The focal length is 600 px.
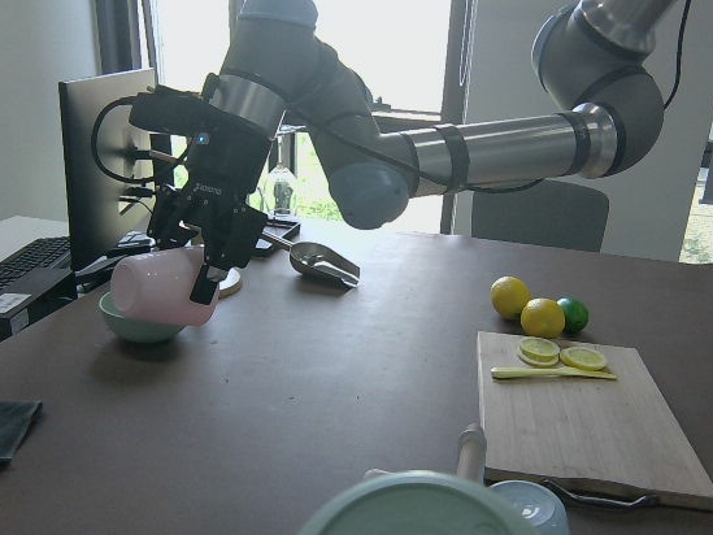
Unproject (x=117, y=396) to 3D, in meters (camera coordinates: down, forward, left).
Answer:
(0.160, 0.760, 0.296)

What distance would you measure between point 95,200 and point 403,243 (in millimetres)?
649

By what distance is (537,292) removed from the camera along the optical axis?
1146 mm

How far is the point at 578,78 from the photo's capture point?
73.6 cm

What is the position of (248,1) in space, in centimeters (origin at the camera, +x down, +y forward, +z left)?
(-25.2, 57.4, 10.2)

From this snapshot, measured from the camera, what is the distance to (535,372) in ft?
2.692

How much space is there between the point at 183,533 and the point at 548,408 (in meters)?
0.446

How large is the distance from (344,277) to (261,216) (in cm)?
56.9

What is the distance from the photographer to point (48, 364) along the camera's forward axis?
82.7cm

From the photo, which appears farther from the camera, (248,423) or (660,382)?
(660,382)

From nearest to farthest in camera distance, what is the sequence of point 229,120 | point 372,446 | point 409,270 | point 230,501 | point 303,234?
point 229,120
point 230,501
point 372,446
point 409,270
point 303,234

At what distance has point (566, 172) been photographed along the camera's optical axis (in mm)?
690

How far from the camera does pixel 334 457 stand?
66.5cm

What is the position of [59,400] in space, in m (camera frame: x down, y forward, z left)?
(0.162, 0.746, 0.361)

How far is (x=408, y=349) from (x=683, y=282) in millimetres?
693

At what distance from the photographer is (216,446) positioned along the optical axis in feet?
2.222

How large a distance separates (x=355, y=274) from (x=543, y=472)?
1.937 feet

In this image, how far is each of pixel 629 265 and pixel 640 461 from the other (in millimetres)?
753

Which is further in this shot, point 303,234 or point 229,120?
point 303,234

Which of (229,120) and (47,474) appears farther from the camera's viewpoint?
(47,474)

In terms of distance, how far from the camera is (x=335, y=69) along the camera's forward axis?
0.599 meters

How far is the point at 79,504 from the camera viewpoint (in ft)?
1.921

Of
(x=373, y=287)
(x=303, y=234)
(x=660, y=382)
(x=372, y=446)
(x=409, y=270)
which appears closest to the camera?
(x=372, y=446)
